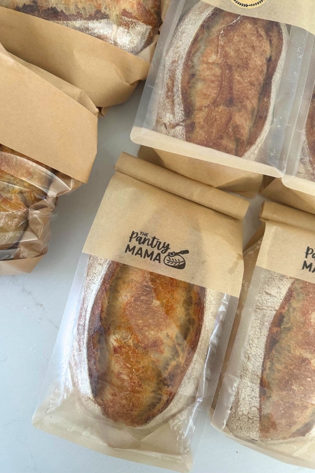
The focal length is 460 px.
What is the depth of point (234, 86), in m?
0.552
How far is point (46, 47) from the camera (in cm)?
59.0
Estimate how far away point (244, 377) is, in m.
0.573
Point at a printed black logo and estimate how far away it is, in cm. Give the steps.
Position in the image: (155, 250)
Edges: (129, 239), (185, 262)
Size in the image = √((185 - 129)² + (262 - 239)²) = 61 px
Physical size ≈ 7.4 cm
Distance from the camera = focal length × physical size / size in the image = 460 × 7.4 / 61 = 55.8 cm
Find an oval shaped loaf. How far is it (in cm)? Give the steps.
Position in the image: (139, 342)
Edges: (135, 427), (144, 270)
Size in the image = √((144 - 135)² + (427 - 270)²) = 157 px
Physical size ≈ 18.6 cm
Distance from the camera = focal length × physical size / size in the image = 460 × 18.6 / 157 = 54.5 cm
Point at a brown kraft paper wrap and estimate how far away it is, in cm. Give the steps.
Position in the image: (148, 312)
Edges: (113, 453), (181, 177)
Size in the image = √((181 - 113)² + (453 - 177)²) = 284 px
Physical size ≈ 35.0 cm
Distance from the camera = focal length × physical size / size in the image = 460 × 35.0 / 284 = 56.7 cm
